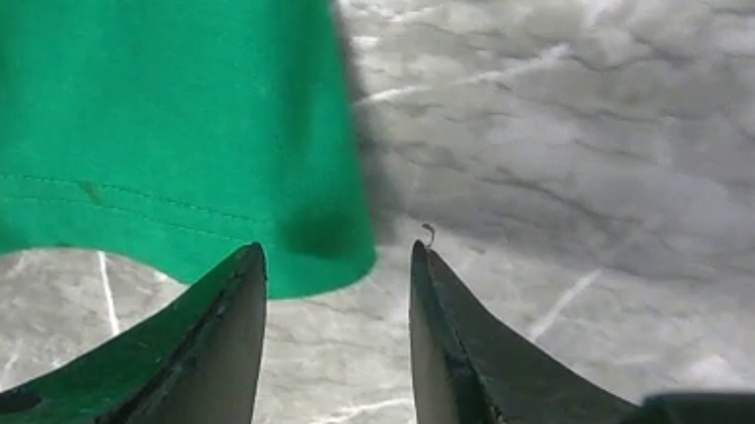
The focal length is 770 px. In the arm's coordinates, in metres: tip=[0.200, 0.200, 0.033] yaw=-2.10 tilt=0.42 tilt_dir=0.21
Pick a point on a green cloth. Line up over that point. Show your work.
Green cloth: at (28, 10)
Spot straight below the gripper: (360, 216)
Gap right in the image ≈ -0.071 m
Gap up in the image ≈ 0.040 m
Image right, in the arm's axes = (cos(yaw), sin(yaw)) = (cos(-2.10), sin(-2.10)) = (-0.505, -0.863)
Image up, in the arm's axes = (-sin(yaw), cos(yaw)) = (0.863, -0.505)
Move = gap right × image right + gap up × image up = -0.071 × (-0.505, -0.863) + 0.040 × (0.863, -0.505) = (0.070, 0.041) m
Target = tip + move = (0.200, 0.200) + (0.070, 0.041) = (0.270, 0.241) m
Length of the move = √(0.070² + 0.041²) = 0.081 m
Lined up before moving (within 0.02 m)? 0.081 ≥ 0.02, so no
